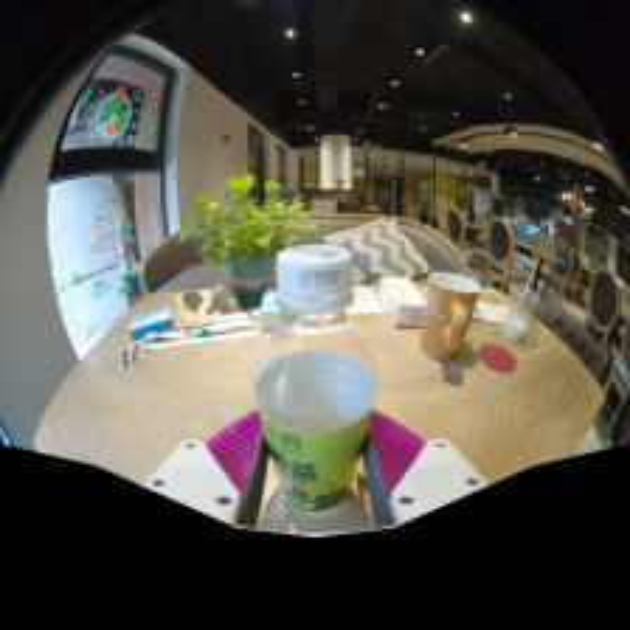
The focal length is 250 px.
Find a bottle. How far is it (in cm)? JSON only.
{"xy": [316, 378], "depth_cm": 8.7}
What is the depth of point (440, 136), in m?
4.316
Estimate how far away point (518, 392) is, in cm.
27.5
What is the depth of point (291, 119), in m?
3.976
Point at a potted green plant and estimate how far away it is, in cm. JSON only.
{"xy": [240, 232], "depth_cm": 48.4}
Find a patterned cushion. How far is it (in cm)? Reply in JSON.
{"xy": [381, 251], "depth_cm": 128.2}
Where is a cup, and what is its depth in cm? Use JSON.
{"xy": [451, 299], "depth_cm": 31.6}
